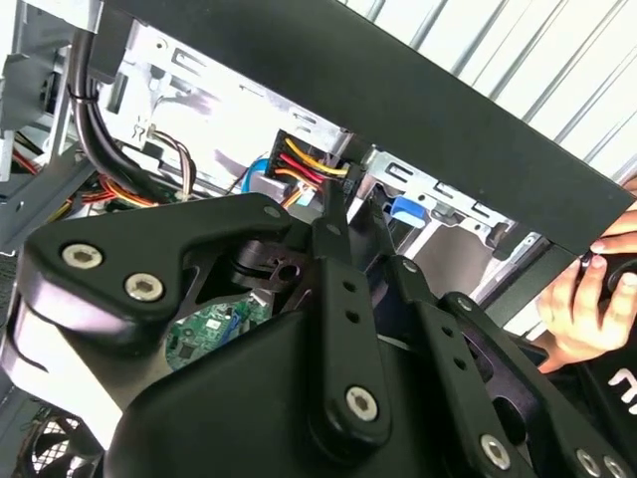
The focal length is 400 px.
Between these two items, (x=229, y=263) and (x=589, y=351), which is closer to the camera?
(x=229, y=263)

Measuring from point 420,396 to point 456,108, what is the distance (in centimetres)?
11.0

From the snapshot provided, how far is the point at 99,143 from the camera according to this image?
0.639 feet

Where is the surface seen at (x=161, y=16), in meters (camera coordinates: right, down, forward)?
(-0.051, -0.072, 0.127)

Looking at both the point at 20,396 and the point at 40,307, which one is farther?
the point at 20,396

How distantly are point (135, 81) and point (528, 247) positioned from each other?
24.3 centimetres

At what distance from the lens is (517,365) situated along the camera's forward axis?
10.3 centimetres

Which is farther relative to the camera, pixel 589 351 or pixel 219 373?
pixel 589 351

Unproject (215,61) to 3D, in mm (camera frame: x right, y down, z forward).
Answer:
(-35, -61, 136)

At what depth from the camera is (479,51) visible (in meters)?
0.302

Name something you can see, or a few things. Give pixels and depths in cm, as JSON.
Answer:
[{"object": "power plug", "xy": [286, 151], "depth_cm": 17.7}]

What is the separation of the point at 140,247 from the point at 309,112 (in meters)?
0.092

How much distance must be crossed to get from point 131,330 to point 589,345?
1.639 ft

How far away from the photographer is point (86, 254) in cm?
7.0

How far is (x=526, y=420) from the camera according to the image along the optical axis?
0.096 metres

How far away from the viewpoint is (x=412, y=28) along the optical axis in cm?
29.2

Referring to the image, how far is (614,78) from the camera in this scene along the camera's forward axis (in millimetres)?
318

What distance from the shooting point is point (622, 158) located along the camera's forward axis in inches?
14.18
